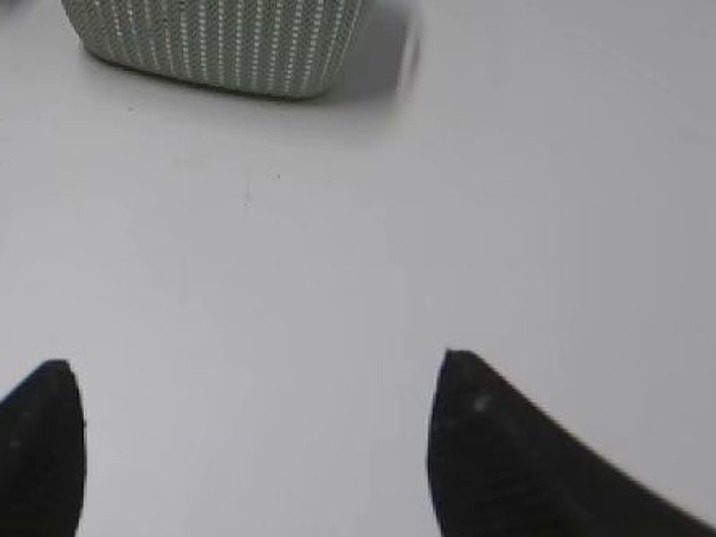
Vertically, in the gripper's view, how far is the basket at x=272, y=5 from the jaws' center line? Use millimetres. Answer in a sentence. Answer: In the end effector frame, the vertical misalignment between the approach axis and the basket at x=272, y=5 is 17 mm up.
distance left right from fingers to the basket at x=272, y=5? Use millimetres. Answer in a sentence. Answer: The left/right gap between the gripper fingers and the basket at x=272, y=5 measures 13 mm right.
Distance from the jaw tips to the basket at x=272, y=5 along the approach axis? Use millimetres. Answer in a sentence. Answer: The approach-axis offset between the TCP and the basket at x=272, y=5 is 357 mm.
